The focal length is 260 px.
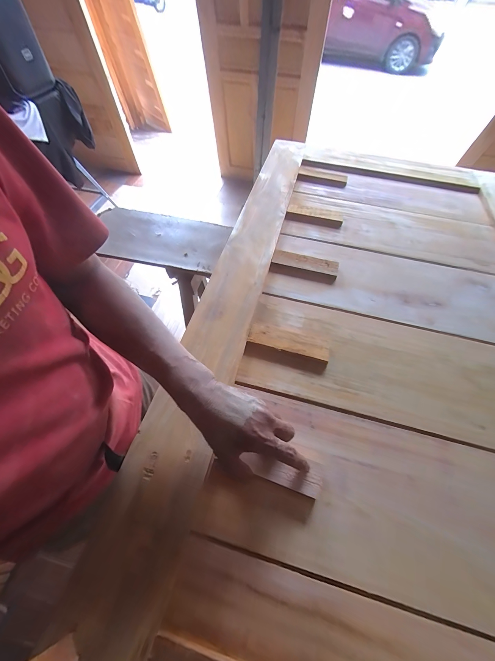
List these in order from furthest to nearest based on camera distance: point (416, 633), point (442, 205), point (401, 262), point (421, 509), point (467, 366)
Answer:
point (442, 205) → point (401, 262) → point (467, 366) → point (421, 509) → point (416, 633)

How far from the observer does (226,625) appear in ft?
0.922

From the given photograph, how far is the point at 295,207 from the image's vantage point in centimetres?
71.0

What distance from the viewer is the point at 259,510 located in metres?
0.339

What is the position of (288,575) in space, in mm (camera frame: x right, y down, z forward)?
(49, 295, 308)

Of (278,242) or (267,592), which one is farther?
(278,242)

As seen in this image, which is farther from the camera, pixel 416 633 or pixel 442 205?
pixel 442 205

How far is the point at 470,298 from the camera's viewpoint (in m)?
0.556

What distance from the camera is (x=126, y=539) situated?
31.2cm

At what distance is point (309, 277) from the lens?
0.577 metres

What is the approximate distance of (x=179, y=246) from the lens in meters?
0.674

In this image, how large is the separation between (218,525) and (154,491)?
95mm

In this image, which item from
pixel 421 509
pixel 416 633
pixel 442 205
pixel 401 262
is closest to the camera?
pixel 416 633

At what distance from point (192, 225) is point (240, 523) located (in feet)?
2.272

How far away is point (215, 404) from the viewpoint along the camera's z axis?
31.4 centimetres

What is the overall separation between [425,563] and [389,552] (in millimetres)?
44

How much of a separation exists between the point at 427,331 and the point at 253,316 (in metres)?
0.342

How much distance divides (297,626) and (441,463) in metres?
0.282

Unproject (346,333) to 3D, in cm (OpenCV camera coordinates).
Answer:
(19.4, 0.6, 49.7)

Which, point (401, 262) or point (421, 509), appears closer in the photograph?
point (421, 509)

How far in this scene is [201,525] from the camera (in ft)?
1.076

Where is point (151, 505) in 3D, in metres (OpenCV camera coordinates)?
(-0.124, 0.225, 0.330)

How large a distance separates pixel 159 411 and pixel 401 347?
0.445 metres
